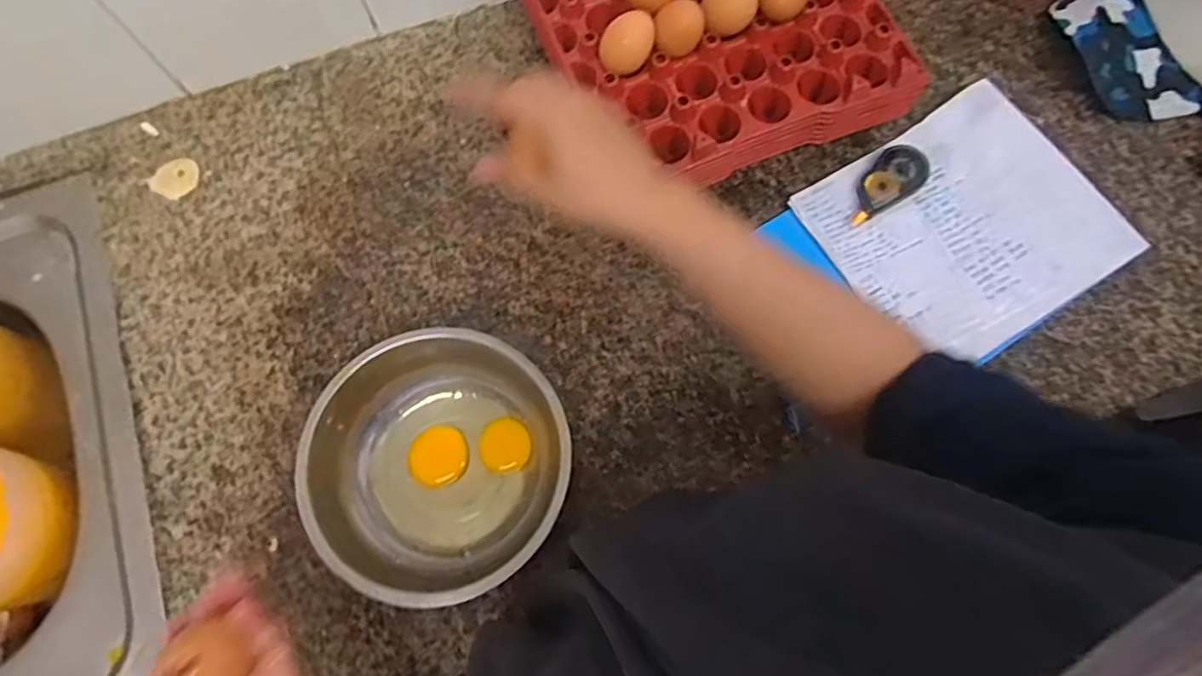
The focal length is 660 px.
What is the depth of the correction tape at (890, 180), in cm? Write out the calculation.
Edges: (851, 219), (929, 173)
Actual size ~ 8.5 cm
Size in pixels = sqrt((929 - 851)**2 + (219 - 173)**2) = 91 px
Distance = focal length * actual size / size in pixels = 660 * 8.5 / 91 = 61.6 cm
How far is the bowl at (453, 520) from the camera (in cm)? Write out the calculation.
Edges: (433, 327), (433, 609)
Actual size ~ 22.7 cm
Size in pixels = 609 - 327 = 282 px
Distance = focal length * actual size / size in pixels = 660 * 22.7 / 282 = 53.1 cm
